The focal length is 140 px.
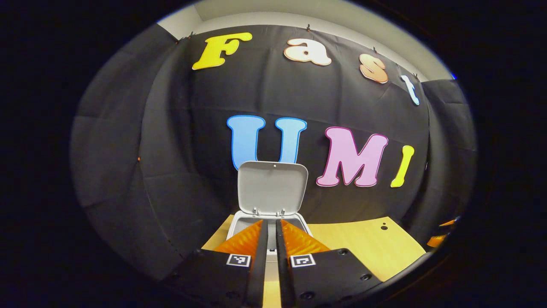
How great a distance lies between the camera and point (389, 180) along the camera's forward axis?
583 millimetres

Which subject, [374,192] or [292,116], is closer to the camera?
[292,116]

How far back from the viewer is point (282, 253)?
0.071 m

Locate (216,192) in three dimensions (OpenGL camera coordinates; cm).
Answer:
(-31.1, -20.5, -66.4)

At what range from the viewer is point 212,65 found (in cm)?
46.4

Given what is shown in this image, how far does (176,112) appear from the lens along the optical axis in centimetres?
50.6

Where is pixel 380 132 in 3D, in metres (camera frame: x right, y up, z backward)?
(0.536, 0.145, -0.523)

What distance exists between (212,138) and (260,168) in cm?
33.4

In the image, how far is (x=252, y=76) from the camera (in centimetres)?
48.8

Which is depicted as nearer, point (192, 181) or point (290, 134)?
point (290, 134)

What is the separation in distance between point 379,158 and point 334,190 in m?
0.306

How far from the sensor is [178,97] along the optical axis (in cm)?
48.9

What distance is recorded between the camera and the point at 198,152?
57.6 centimetres

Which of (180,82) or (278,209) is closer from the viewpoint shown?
(278,209)

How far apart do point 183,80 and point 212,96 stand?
23.6 cm

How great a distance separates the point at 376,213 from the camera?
658mm

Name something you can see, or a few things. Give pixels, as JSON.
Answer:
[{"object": "bin", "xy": [269, 220]}]

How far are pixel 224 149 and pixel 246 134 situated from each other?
5.07 inches
